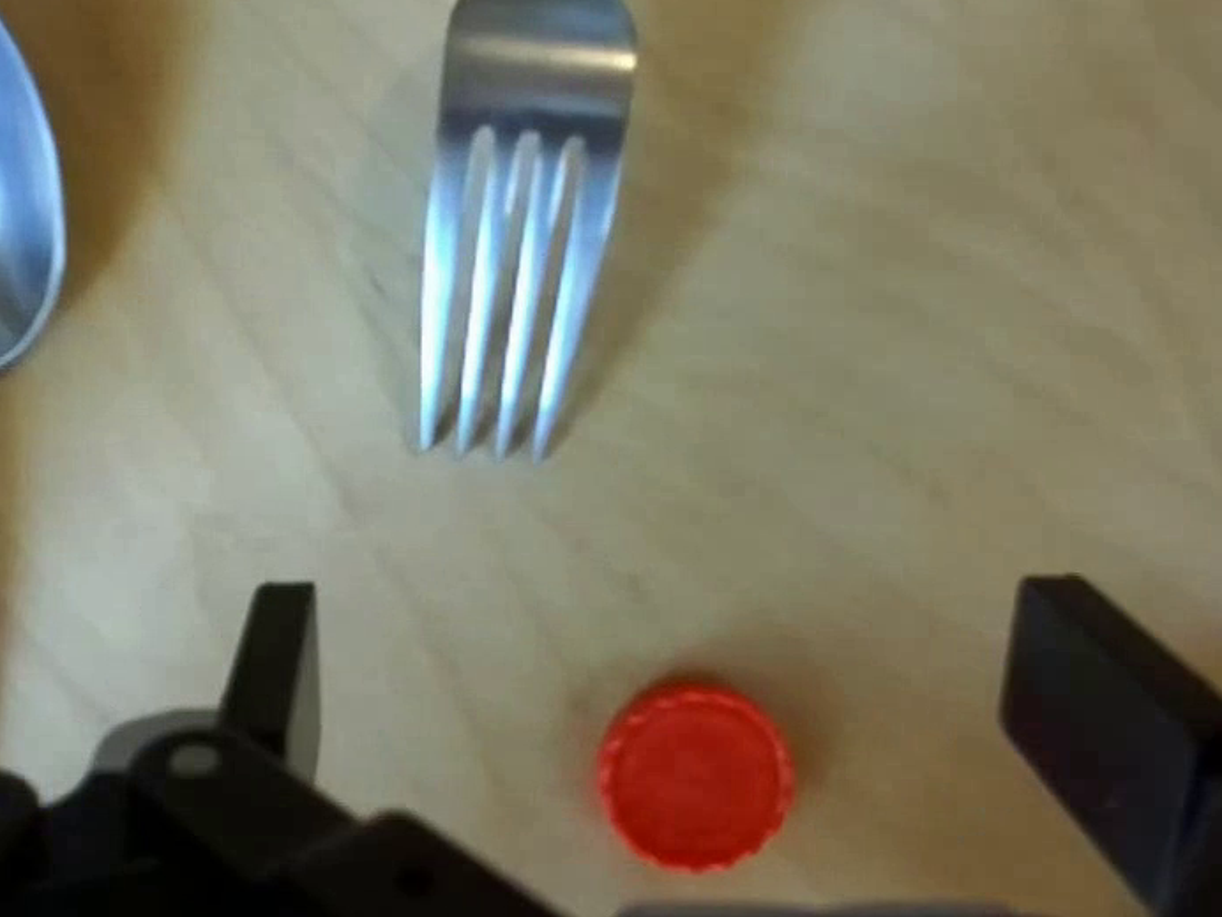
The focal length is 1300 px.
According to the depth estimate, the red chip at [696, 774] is 9 inches from the camera.
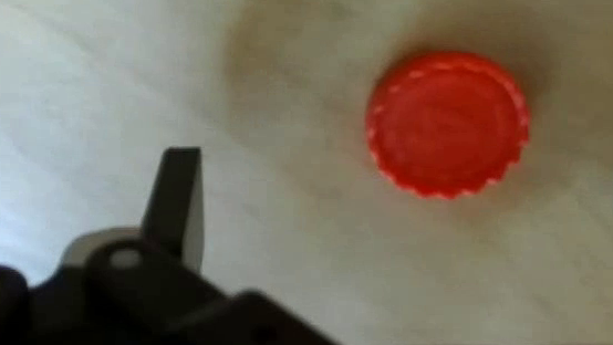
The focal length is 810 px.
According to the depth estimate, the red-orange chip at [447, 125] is 6 inches from the camera.
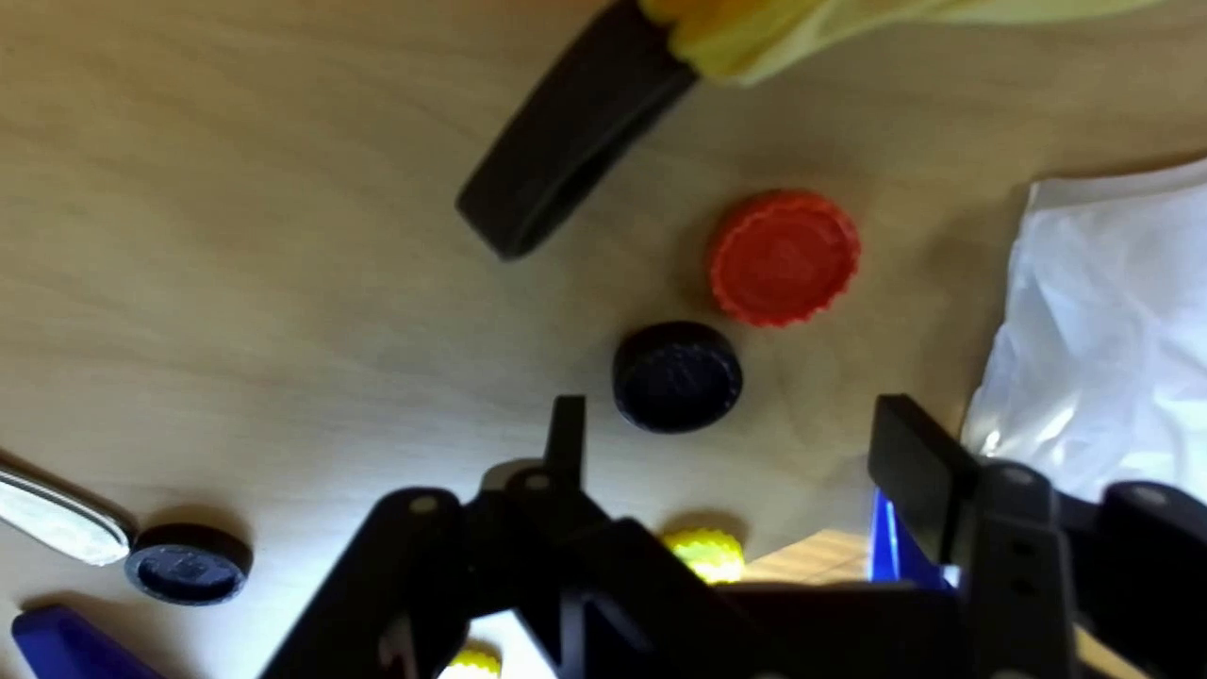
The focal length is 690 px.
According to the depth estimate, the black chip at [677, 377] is 6 inches from the camera.
